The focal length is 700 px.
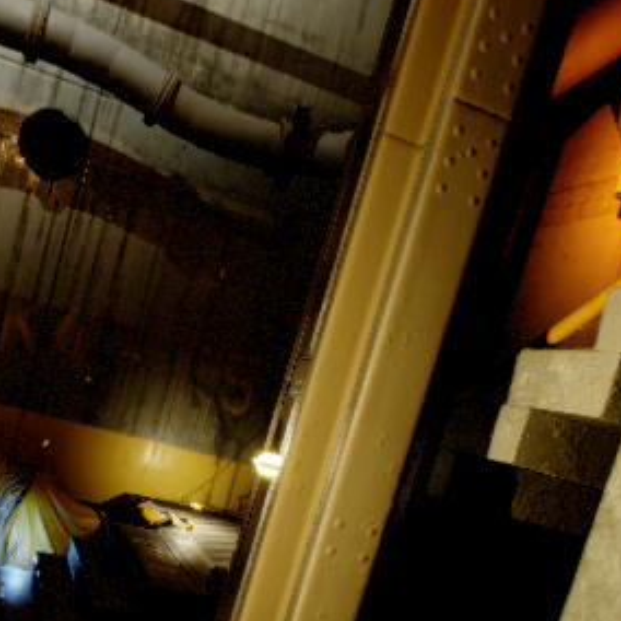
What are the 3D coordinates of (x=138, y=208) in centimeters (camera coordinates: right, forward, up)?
(-225, 921, 127)

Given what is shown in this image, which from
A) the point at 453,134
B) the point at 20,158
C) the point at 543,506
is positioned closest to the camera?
the point at 453,134

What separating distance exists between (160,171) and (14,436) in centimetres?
391

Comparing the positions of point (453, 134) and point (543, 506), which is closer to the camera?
point (453, 134)

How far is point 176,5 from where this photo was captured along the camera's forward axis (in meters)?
9.51

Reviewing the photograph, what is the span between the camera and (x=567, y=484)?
3582mm

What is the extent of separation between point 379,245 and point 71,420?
6811 mm

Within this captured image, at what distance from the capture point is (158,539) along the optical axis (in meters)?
6.85

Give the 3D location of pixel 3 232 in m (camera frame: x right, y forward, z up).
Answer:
(-3.82, 8.49, 0.97)

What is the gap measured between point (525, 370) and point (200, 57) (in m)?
7.66

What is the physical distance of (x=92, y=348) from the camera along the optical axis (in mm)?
8886

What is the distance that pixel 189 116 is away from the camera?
27.2 feet

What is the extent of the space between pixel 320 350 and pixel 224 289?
6837 millimetres

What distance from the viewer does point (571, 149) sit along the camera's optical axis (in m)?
6.74

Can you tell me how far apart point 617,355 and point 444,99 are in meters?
1.08

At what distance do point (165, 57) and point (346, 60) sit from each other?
2.47m

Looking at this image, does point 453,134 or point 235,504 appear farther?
point 235,504

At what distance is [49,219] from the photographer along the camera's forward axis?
873 centimetres

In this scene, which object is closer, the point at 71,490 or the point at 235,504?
the point at 71,490

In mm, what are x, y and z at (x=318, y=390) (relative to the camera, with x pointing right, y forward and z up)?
(18, 2936, -342)

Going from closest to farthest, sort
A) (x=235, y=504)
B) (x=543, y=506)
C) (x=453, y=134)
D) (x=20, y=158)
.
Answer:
(x=453, y=134)
(x=543, y=506)
(x=20, y=158)
(x=235, y=504)

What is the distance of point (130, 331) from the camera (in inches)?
358

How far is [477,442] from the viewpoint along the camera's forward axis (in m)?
3.24
